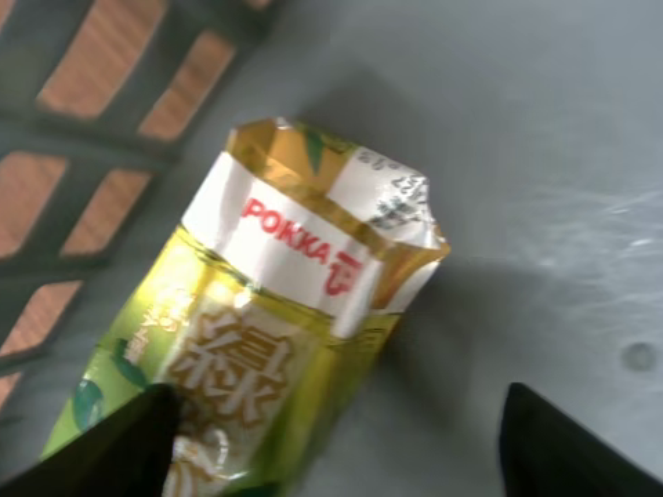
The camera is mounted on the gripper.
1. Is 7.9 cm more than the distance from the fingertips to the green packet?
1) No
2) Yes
2
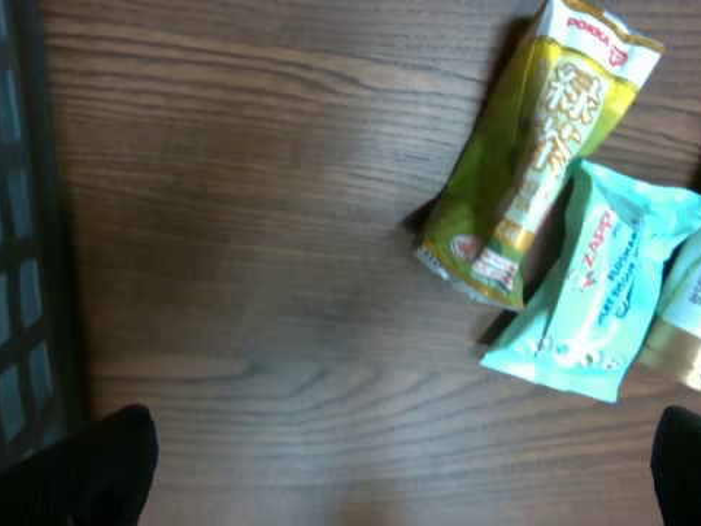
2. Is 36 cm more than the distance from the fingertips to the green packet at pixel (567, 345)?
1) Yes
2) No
1
